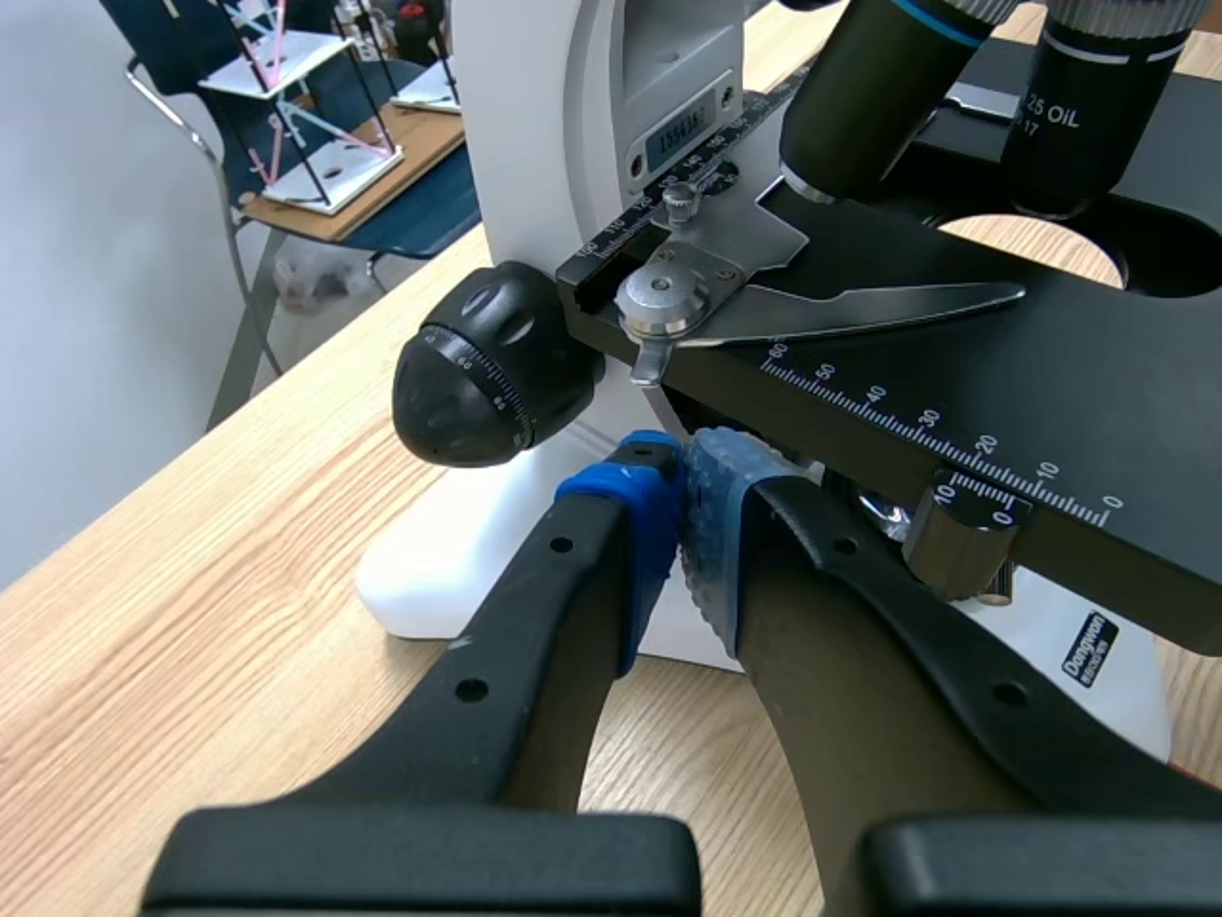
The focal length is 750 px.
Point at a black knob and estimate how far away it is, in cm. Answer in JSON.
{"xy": [482, 367], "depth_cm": 20.8}
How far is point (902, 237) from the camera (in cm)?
15.4
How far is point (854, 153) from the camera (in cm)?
12.8
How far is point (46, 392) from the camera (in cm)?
103.6
